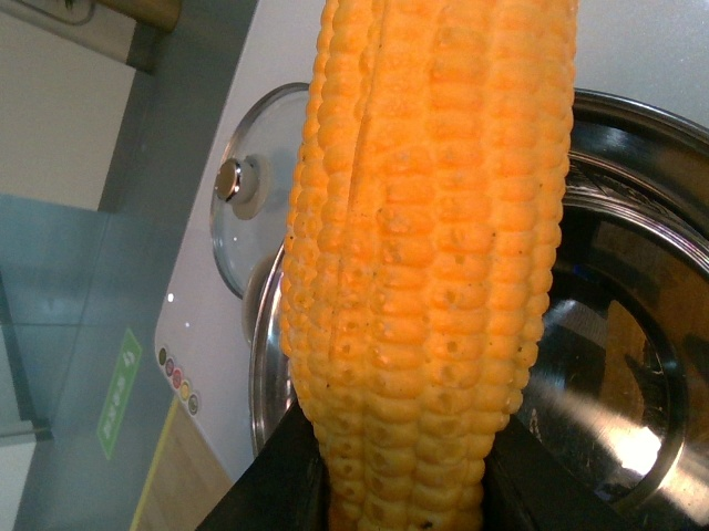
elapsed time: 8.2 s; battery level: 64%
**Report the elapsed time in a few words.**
8.2 s

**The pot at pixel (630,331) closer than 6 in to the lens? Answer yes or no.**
No.

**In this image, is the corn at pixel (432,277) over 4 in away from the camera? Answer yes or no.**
No.

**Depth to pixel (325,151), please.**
3 in.

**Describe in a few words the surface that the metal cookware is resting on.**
a white tabletop

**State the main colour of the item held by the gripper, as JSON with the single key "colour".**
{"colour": "orange"}

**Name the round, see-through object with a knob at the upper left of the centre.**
a glass lid

